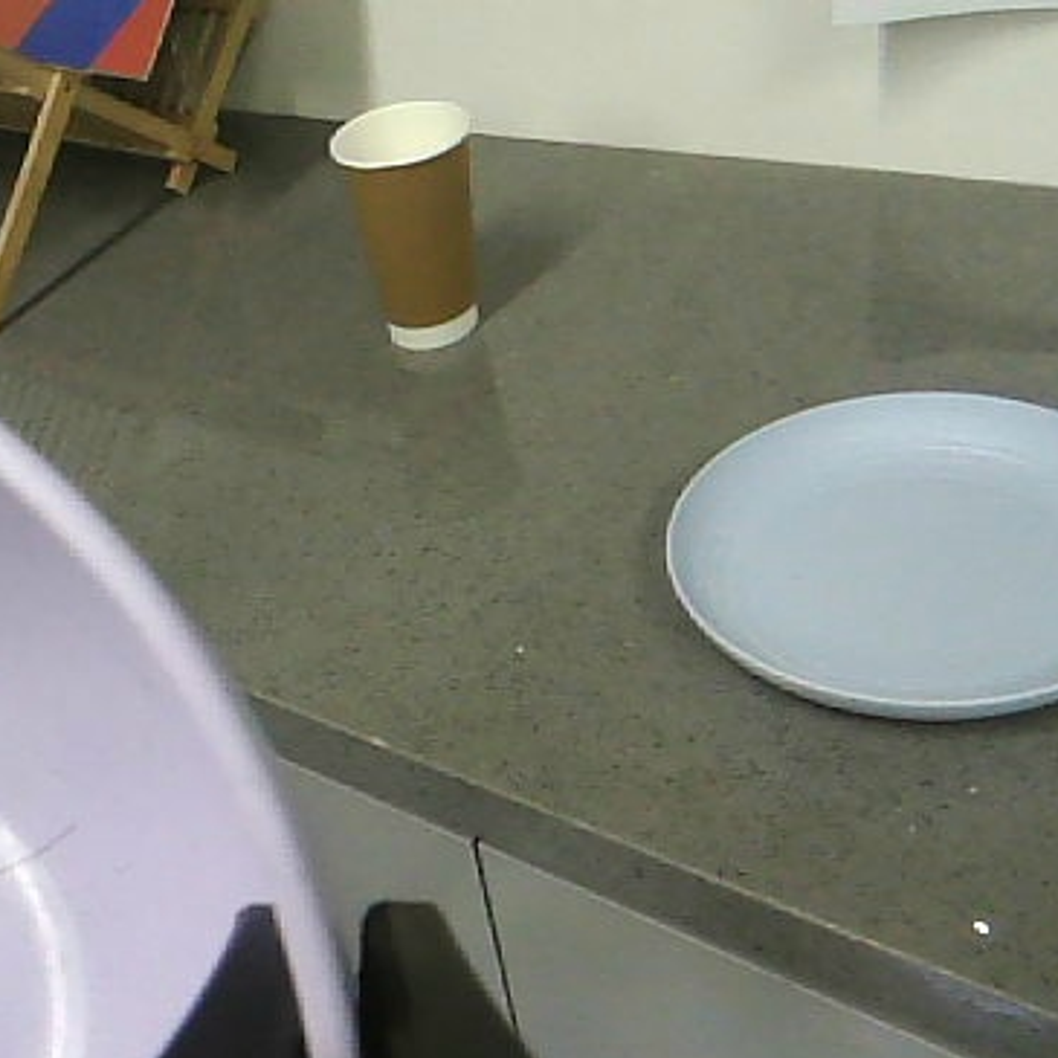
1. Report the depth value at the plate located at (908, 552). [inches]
Around 27.0 in.
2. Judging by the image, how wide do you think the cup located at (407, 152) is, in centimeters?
Around 6.8 cm.
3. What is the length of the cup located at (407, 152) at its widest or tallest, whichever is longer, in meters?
Around 0.149 m.
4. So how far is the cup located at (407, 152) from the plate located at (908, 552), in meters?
Around 0.422 m.
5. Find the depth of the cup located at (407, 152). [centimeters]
Around 91.4 cm.
